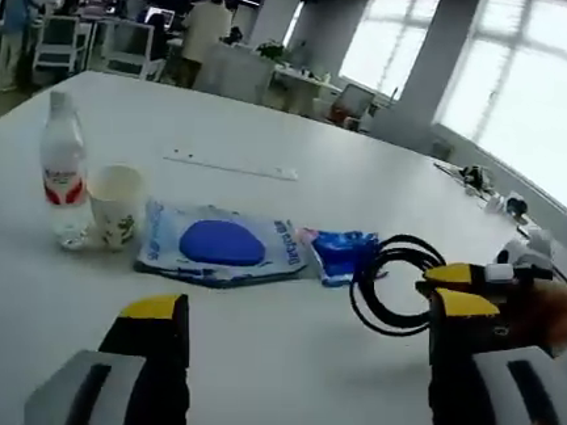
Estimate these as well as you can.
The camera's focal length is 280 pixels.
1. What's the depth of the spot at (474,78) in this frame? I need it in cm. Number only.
202.3
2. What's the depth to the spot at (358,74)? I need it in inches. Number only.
150.8
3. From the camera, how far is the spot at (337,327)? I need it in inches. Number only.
12.0
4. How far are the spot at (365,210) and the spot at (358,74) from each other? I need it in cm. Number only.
401.4
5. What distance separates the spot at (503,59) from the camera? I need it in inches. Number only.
66.0
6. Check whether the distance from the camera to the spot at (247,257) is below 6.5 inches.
No.
